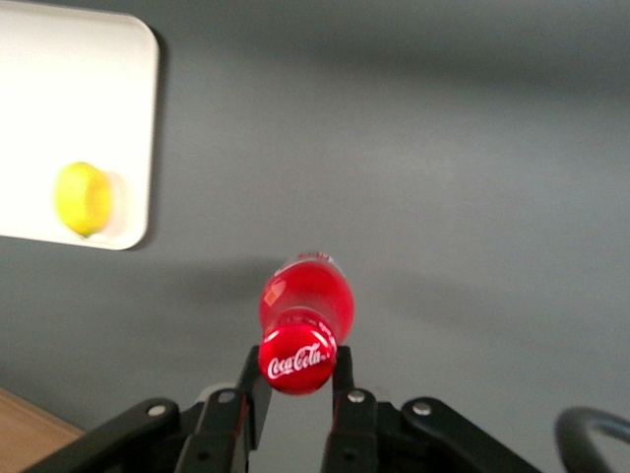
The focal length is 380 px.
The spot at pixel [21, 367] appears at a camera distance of 19.0 in.
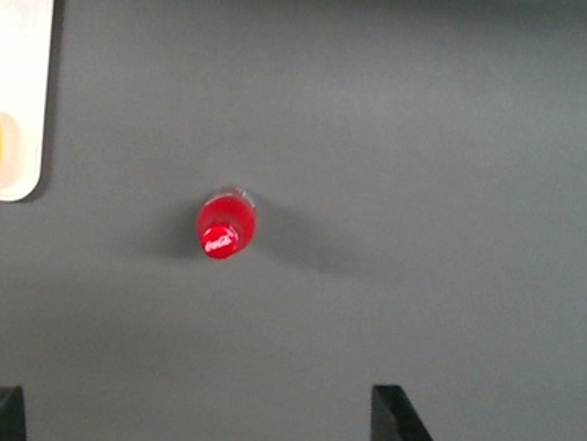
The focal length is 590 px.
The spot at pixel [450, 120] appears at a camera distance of 24.2 in.
